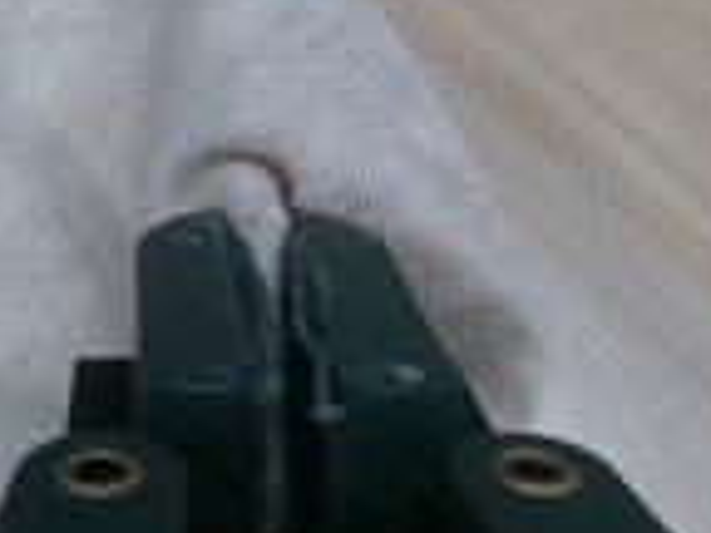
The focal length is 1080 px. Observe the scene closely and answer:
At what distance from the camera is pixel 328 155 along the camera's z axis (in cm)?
10.2

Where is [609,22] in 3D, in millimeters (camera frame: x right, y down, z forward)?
(43, -42, 195)

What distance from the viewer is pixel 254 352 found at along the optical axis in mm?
81

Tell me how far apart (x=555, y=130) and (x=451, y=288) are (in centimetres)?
7.8

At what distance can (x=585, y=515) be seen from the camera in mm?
69

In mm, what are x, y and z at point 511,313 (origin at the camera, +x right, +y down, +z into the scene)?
(16, 5, 121)

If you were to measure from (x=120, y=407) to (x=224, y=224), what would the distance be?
0.072ft

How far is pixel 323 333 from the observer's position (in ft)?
0.273

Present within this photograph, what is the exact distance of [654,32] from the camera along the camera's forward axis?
19.4 centimetres

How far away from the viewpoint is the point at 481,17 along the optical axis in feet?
0.645

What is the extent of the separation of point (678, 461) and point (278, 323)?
93 mm

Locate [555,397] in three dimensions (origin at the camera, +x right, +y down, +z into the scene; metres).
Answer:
(0.029, 0.019, 0.168)

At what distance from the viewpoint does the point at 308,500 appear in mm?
81

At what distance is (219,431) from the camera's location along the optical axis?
7.4cm

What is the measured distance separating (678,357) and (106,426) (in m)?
0.113

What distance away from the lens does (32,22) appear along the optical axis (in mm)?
140

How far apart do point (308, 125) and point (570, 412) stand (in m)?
0.082

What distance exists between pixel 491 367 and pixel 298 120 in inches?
1.52
